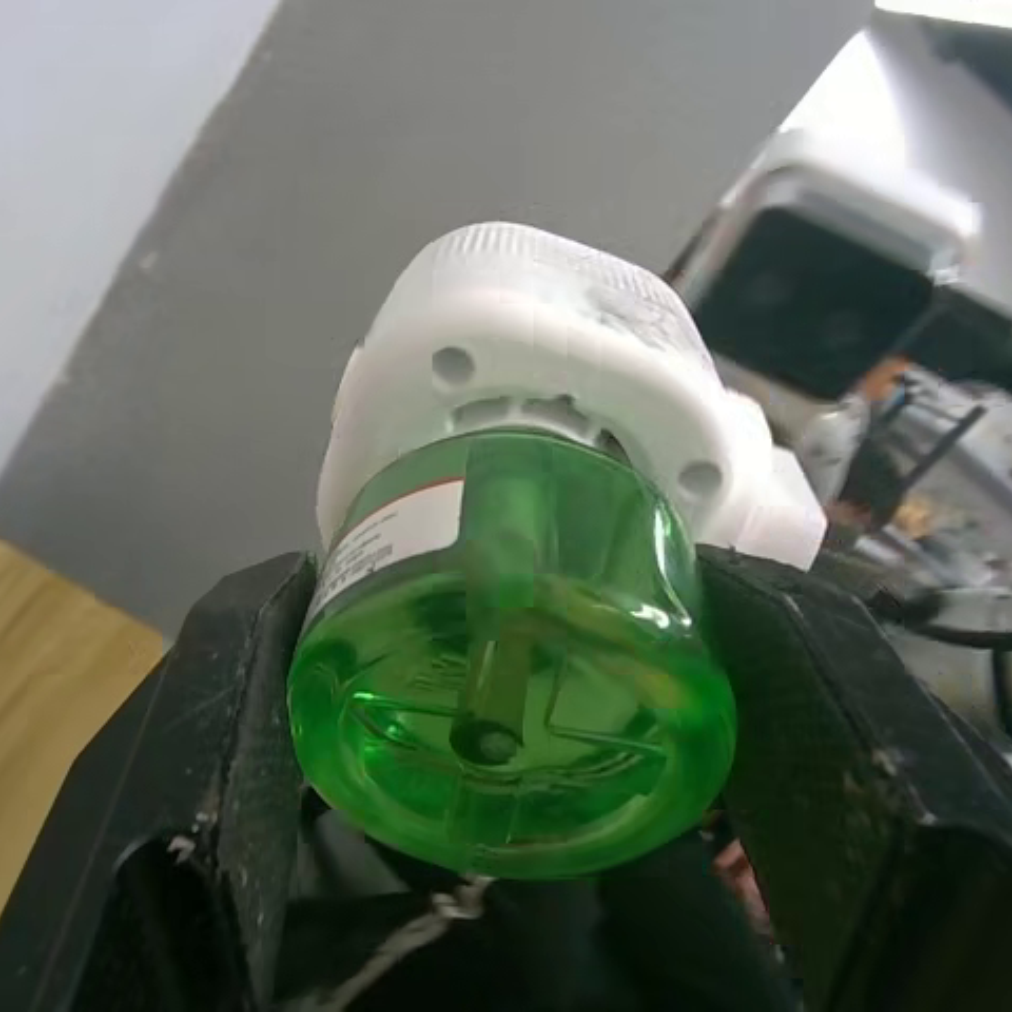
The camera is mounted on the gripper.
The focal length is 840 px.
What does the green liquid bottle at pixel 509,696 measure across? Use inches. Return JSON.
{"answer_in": 1.6}

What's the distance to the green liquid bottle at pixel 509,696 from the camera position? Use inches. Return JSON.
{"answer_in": 3.1}

